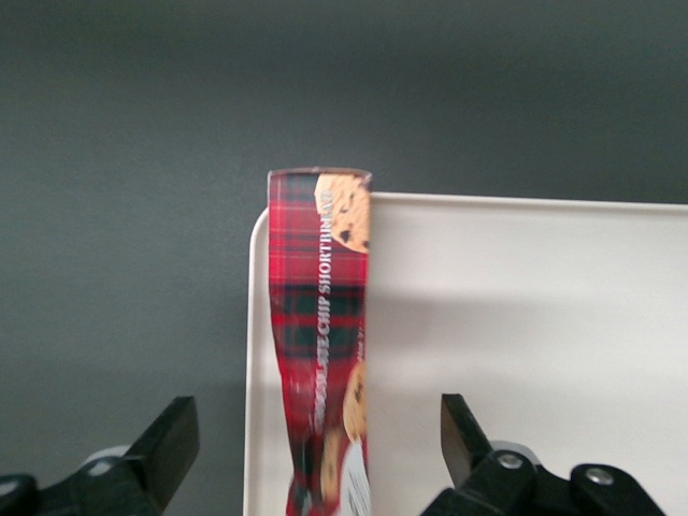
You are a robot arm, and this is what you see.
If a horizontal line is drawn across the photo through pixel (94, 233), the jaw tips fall below it.
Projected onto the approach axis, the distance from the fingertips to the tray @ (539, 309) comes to 4 in.
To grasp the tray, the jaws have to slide right.
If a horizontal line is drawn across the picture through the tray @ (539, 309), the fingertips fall below it.
